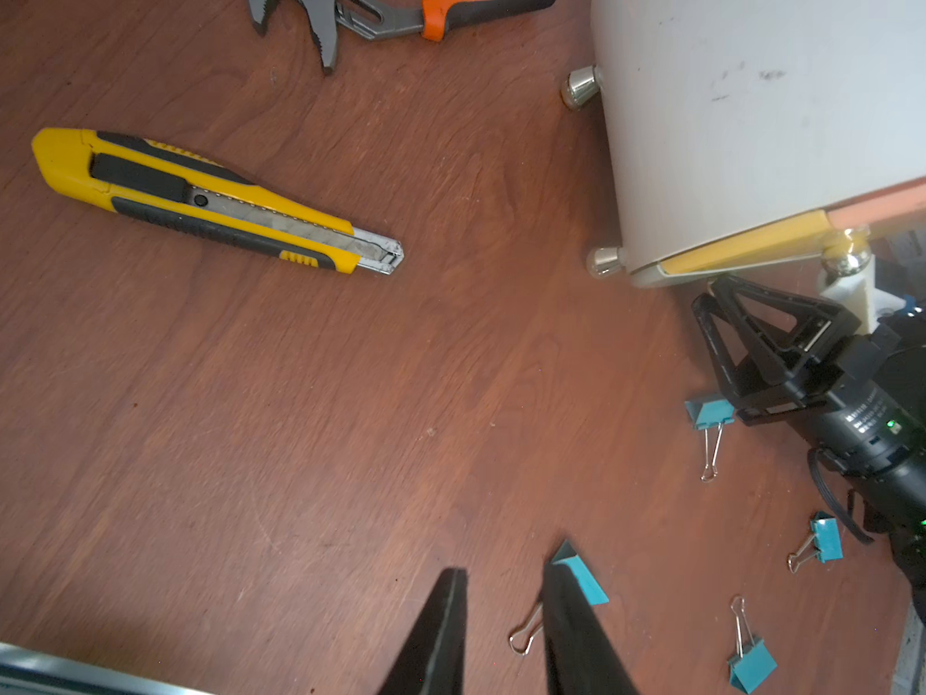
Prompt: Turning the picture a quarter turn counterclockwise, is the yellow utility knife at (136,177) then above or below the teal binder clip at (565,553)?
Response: below

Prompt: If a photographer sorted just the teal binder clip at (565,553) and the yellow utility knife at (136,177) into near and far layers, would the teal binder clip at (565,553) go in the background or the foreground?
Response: the background

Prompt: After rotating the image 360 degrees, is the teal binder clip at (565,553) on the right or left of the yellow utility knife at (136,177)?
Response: right

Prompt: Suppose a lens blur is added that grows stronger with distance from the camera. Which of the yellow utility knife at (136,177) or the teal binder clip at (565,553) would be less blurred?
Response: the yellow utility knife

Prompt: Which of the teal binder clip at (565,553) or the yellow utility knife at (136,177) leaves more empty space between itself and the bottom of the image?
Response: the yellow utility knife

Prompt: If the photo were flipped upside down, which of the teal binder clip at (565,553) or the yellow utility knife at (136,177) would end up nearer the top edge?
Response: the teal binder clip

